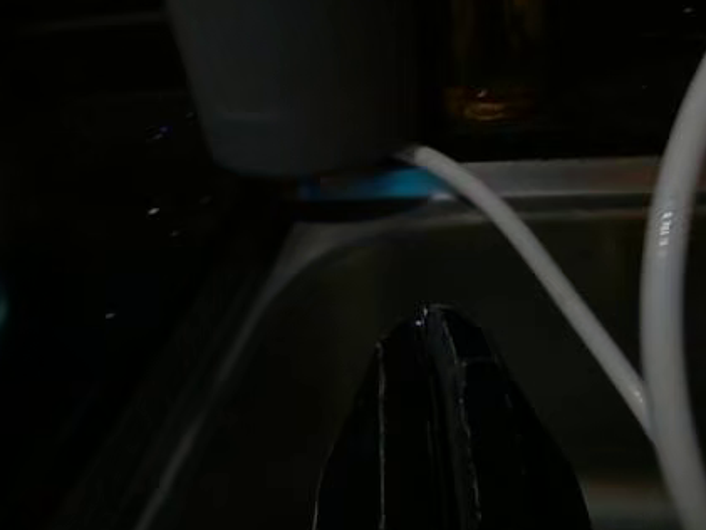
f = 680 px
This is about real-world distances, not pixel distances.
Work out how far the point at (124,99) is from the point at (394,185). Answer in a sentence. The point at (124,99) and the point at (394,185) sit about 8.6 inches from each other.
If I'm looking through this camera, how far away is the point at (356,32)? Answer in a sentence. The depth at the point at (356,32) is 10.5 inches.
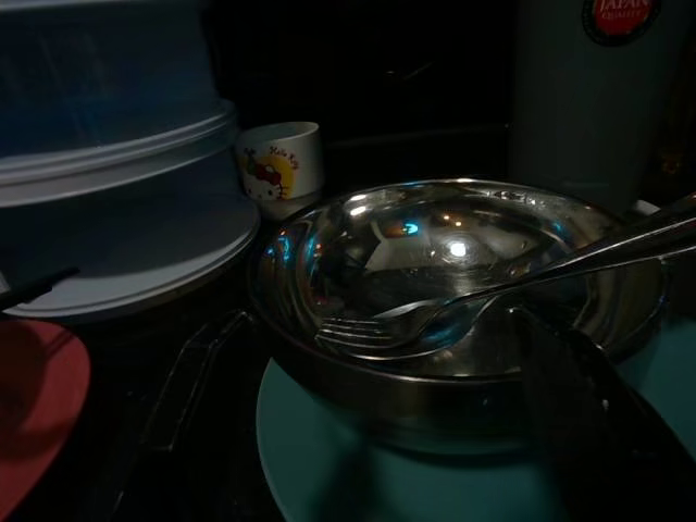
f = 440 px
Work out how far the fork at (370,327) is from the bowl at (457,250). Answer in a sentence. The fork at (370,327) and the bowl at (457,250) sit about 2.7 inches from each other.
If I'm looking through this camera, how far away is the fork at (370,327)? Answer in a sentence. The depth at the fork at (370,327) is 7.7 inches.
